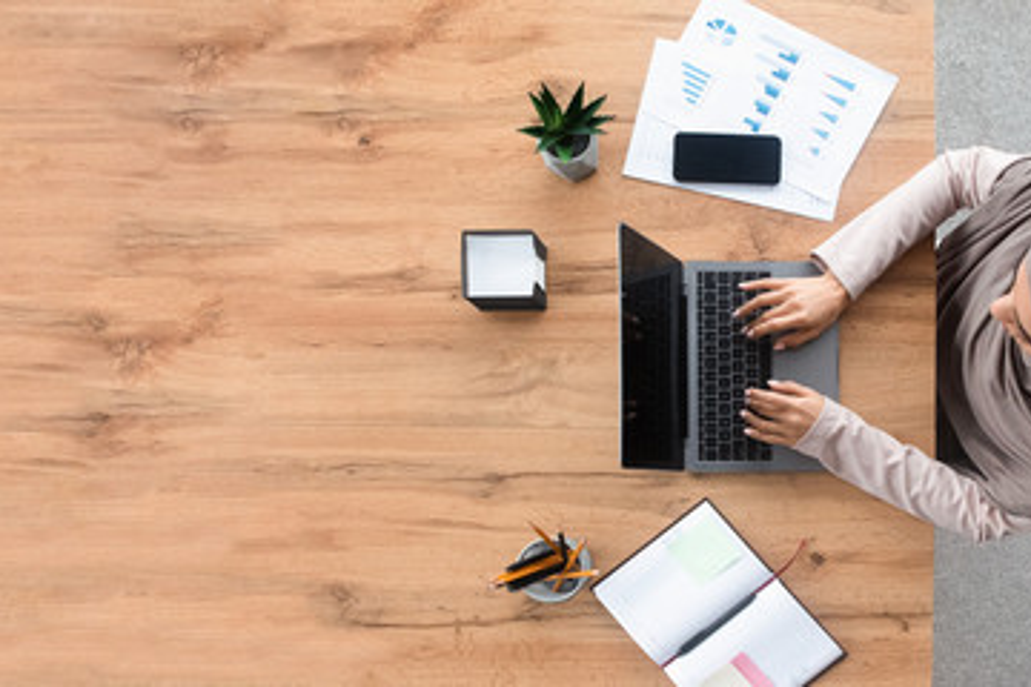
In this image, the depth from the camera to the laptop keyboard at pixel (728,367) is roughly 1.44 metres.
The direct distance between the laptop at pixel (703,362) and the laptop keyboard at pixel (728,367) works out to 0.04 metres.
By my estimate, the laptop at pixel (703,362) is 1.44 metres from the camera.
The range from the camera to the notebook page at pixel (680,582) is 1.41 metres.
